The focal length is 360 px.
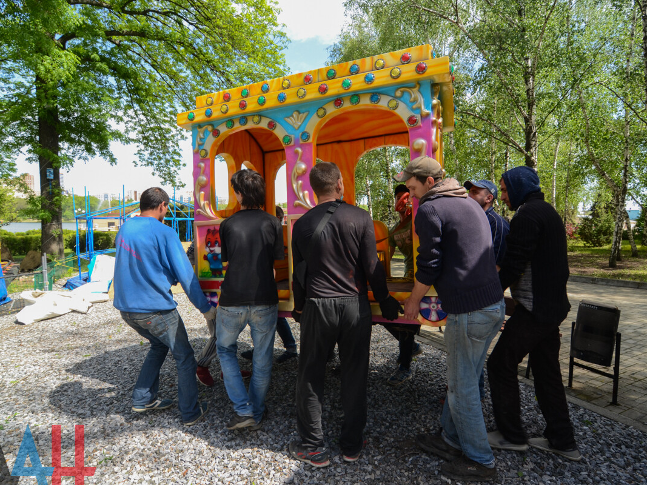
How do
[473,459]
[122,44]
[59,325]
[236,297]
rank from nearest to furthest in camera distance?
1. [473,459]
2. [236,297]
3. [59,325]
4. [122,44]

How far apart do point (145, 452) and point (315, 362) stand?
5.00ft

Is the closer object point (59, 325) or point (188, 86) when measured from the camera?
point (59, 325)

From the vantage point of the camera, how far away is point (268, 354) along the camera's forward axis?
9.77ft

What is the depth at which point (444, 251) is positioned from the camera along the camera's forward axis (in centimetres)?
226

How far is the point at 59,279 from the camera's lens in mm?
12183

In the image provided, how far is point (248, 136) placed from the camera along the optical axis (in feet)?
16.4

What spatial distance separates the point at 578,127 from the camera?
13.9 m

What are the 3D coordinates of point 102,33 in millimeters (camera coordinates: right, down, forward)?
(-7112, -6744, 11677)

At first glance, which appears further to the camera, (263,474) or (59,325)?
(59,325)

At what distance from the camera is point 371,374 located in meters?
4.18

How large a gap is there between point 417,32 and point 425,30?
1058 millimetres

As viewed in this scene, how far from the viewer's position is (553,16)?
10.3 m

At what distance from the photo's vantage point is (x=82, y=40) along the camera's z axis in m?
12.4

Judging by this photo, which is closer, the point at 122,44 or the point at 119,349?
the point at 119,349

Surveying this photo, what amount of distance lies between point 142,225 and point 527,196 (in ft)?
9.87

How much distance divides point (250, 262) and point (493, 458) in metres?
2.17

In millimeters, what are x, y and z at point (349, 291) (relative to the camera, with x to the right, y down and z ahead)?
(182, 337, 2463)

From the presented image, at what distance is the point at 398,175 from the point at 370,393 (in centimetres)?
233

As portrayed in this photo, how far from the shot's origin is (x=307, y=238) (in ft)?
8.27

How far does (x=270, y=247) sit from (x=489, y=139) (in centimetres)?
1735

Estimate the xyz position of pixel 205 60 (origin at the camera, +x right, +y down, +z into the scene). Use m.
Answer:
(-4.52, -7.00, 13.84)

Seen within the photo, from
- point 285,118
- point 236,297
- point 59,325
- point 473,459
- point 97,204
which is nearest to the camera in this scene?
point 473,459
